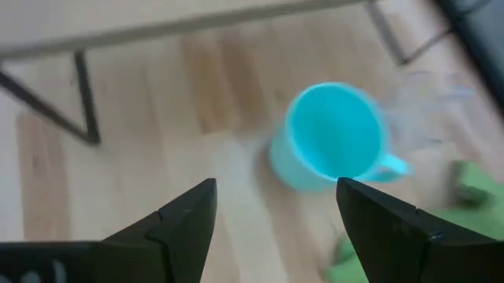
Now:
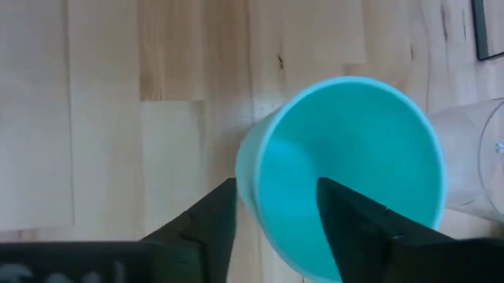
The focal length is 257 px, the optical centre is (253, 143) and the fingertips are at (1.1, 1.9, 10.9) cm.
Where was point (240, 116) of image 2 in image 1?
[263, 136]
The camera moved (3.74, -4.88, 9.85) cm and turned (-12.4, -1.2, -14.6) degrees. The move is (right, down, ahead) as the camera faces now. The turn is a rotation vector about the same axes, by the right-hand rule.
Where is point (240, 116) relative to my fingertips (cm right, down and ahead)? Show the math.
Same point in image 1: (263, 136)
Lens distortion: small
Corrected for the turn = (263, 136) rotated by (12.4, 1.2, 14.6) degrees = (277, 83)
Shift in x = 277 - 240 = 37 px
Pixels from centre = 277 - 253 = 24 px
Depth = (focal length × move right - pixels from centre × move ahead) / shift = (257 × 3.74 - 24 × 9.85) / 37 = (961.18 - 236.4) / 37 = 724.78 / 37 = 19.6 cm
Right of the camera = (x - centre x) × depth / focal length = (240 - 253) × 19.6 / 257 = -1.0 cm
Down from the camera = (y - centre y) × depth / focal length = (116 - 143) × 19.6 / 257 = -2.1 cm
Offset = (right, down, depth) - fingertips = (-1.0, -2.1, 19.6) - (1.1, 1.9, 10.9) = (-2.1, -4.0, 8.7) cm
Between the fingers? no
